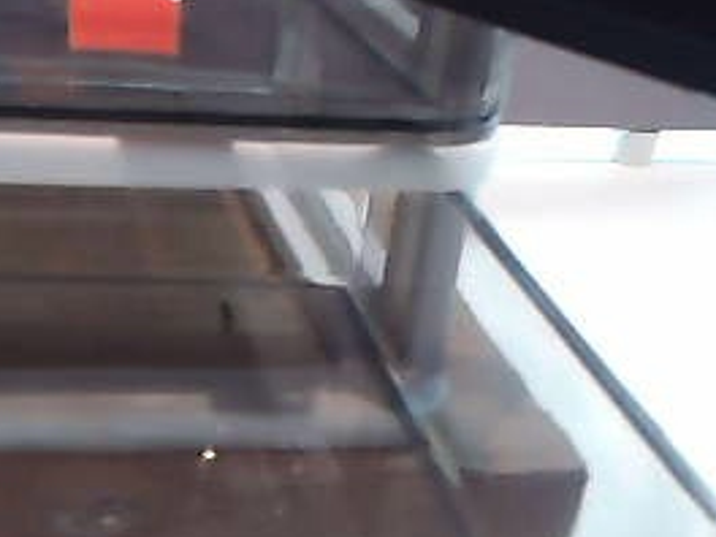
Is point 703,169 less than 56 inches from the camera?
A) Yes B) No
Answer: A
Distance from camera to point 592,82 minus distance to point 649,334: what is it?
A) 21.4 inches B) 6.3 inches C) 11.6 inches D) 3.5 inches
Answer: B
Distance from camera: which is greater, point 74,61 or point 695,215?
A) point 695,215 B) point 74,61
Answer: A
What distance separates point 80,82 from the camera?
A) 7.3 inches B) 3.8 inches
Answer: A
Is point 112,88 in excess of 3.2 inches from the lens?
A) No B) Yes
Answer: B
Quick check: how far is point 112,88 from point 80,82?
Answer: 0.2 inches.
